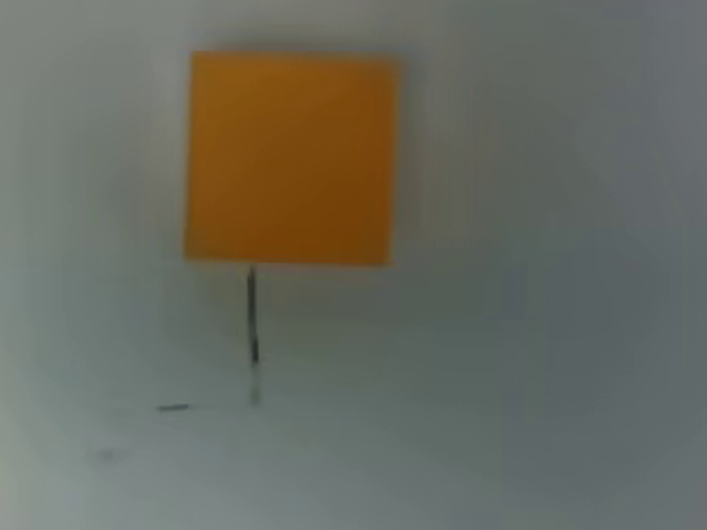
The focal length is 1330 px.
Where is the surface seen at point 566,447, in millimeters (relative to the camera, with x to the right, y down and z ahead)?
(48, 41, 304)

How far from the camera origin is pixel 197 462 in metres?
0.292

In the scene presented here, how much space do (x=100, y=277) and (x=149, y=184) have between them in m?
0.023

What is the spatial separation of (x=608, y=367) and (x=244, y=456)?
8.4cm

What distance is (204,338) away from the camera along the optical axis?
11.52 inches

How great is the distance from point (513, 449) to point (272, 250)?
0.082 m

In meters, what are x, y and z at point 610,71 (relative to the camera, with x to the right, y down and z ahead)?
(0.056, -0.043, 0.308)

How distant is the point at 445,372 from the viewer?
301mm

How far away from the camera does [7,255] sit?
0.286 meters

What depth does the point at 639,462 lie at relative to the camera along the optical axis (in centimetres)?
30.7

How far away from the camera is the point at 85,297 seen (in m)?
0.288

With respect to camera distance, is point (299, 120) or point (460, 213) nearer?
point (299, 120)

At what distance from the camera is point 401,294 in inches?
11.80

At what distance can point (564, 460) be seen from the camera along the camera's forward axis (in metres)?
0.304

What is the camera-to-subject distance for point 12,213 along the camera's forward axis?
286 millimetres

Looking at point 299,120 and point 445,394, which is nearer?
point 299,120

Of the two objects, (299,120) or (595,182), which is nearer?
(299,120)

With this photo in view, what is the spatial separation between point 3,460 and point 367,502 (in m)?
0.082

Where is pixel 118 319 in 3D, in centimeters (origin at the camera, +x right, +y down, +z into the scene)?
(-5.2, 1.2, 29.0)

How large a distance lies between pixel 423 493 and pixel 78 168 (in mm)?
105

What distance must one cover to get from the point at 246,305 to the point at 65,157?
5.1 cm
